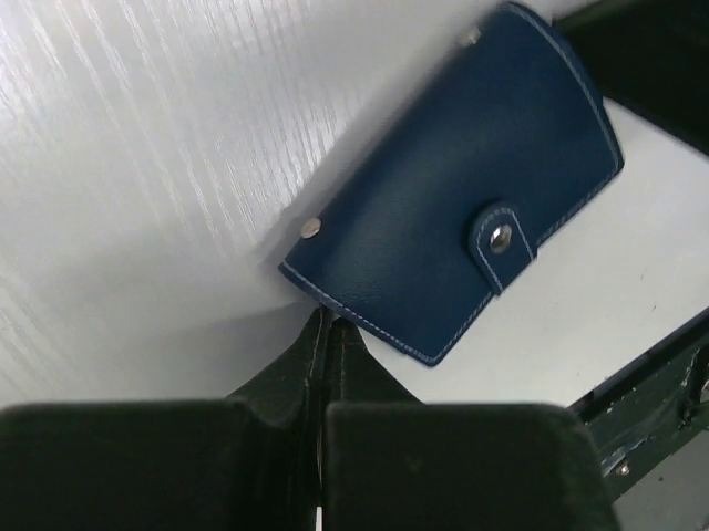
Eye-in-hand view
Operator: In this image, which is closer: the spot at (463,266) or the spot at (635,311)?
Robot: the spot at (463,266)
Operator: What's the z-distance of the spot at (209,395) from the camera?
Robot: 14.2 centimetres
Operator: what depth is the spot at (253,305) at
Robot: 13.7 centimetres
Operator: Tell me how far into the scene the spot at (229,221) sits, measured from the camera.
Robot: 12.3 centimetres
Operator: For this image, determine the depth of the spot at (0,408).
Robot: 11.3 centimetres
